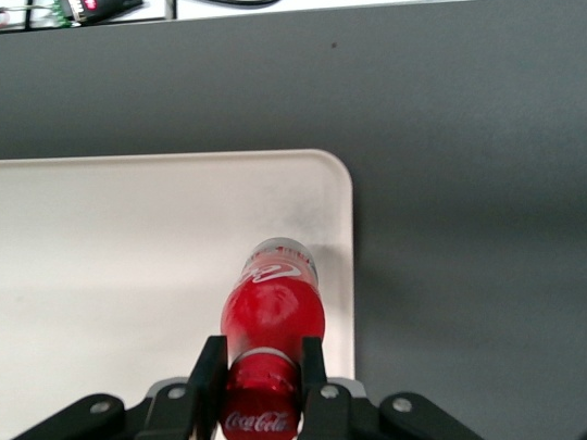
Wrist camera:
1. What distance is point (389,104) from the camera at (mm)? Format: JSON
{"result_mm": 354}
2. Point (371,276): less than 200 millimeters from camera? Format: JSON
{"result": false}
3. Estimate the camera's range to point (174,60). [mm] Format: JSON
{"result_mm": 372}
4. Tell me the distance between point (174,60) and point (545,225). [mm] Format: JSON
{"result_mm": 346}
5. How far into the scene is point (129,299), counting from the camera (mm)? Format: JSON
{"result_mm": 369}
